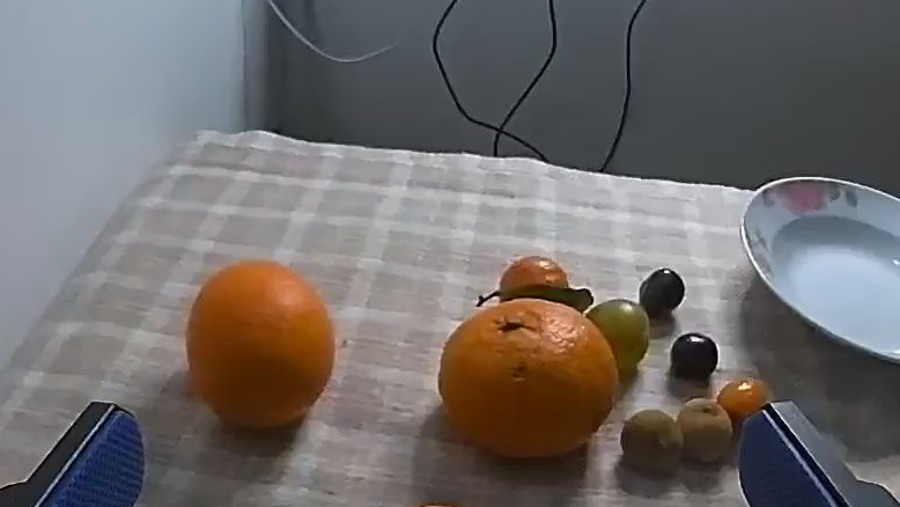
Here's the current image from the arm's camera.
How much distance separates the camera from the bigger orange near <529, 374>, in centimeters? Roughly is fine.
Around 27 centimeters.

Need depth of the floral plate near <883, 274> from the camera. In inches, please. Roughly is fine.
It's about 16 inches away.

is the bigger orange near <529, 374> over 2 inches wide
yep

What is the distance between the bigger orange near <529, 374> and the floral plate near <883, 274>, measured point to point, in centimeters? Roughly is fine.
Roughly 29 centimeters in a straight line.

